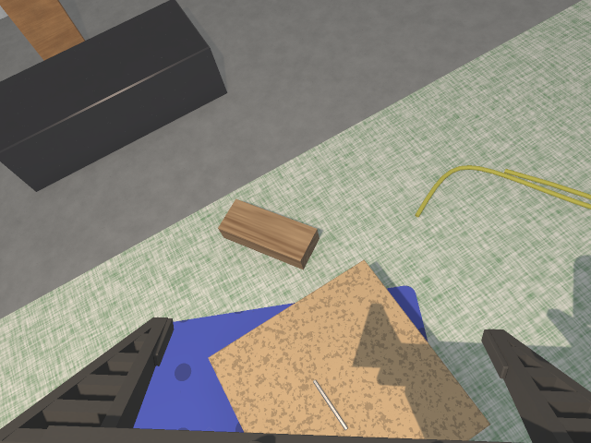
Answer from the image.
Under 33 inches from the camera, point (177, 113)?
No

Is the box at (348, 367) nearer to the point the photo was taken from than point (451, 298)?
Yes

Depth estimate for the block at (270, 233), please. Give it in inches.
Looks like 19 inches.

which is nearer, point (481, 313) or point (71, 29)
point (481, 313)

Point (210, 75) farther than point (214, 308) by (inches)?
That's about 43 inches.

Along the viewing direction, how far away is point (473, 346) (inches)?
Depth: 16 inches.

